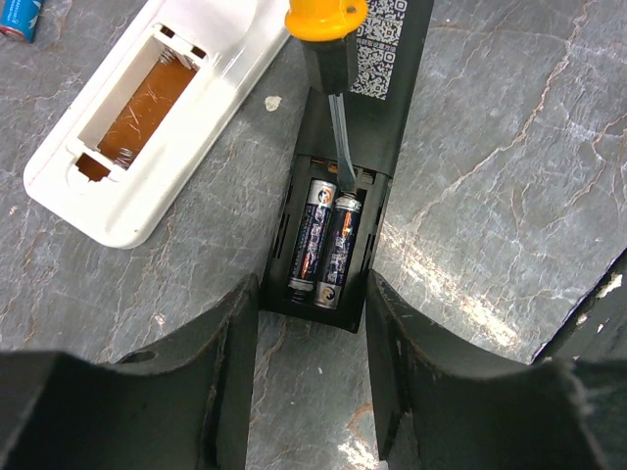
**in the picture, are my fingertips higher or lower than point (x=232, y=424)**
In the picture, the fingertips appear higher than point (x=232, y=424).

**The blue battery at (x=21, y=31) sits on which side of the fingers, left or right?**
Aligning the TCP with the blue battery at (x=21, y=31) requires a shift to the left.

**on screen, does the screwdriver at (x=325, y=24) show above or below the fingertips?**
In the image, the screwdriver at (x=325, y=24) is above the fingertips.

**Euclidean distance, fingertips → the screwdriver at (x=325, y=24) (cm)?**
Right now, the screwdriver at (x=325, y=24) is 9.4 centimetres from the gripper tips.

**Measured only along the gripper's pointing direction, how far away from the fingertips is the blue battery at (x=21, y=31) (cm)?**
Depth-wise, along the approach, the blue battery at (x=21, y=31) lies in front of the fingers by 7.6 centimetres.

